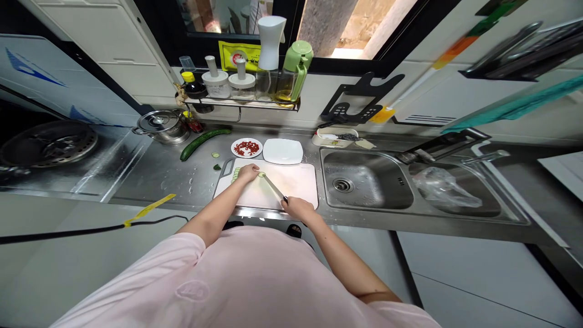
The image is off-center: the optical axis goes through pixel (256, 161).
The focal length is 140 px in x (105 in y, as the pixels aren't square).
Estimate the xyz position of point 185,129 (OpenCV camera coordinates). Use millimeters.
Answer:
(-342, -204, 695)

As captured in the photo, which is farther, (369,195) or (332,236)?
(369,195)

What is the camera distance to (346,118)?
21.55 inches

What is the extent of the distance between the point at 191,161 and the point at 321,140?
23.85 inches

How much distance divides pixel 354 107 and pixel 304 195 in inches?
19.30

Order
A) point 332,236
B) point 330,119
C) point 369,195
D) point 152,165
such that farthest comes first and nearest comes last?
point 369,195 > point 152,165 > point 330,119 > point 332,236

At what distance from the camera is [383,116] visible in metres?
0.55

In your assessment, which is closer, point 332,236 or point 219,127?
point 332,236

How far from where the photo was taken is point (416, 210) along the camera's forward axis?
1.908 feet

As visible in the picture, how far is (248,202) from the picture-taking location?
0.54 metres

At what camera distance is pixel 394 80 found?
0.41 m

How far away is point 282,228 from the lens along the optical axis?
1.24 m

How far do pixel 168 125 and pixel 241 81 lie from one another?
1.359 feet

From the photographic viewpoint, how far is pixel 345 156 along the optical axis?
866 mm

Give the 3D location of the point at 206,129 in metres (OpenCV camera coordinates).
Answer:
(-0.275, -0.234, 0.795)

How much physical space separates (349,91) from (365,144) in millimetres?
378

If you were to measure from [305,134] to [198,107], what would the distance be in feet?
1.65

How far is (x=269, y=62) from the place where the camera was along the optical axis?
0.36 m

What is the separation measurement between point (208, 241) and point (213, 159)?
0.45 m

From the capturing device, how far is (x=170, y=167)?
64.1cm

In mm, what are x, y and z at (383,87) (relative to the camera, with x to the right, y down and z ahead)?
(393, -301, 448)

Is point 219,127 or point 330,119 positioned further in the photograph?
point 219,127

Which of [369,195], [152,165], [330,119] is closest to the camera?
[330,119]
